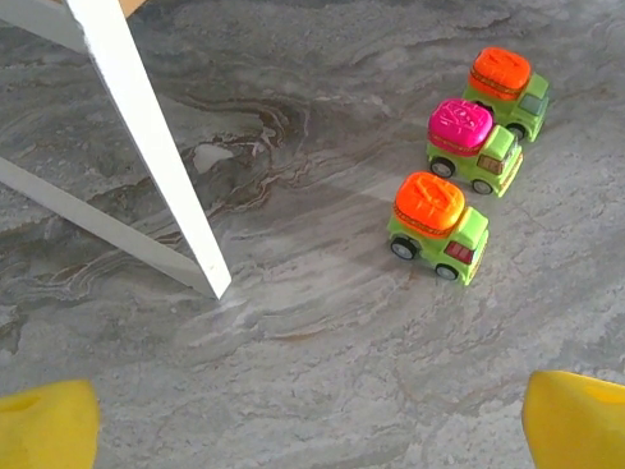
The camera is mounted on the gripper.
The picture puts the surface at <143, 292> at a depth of 24.0cm.
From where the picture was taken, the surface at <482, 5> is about 34.1cm away.
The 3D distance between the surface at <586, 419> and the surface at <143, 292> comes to 20.5cm.
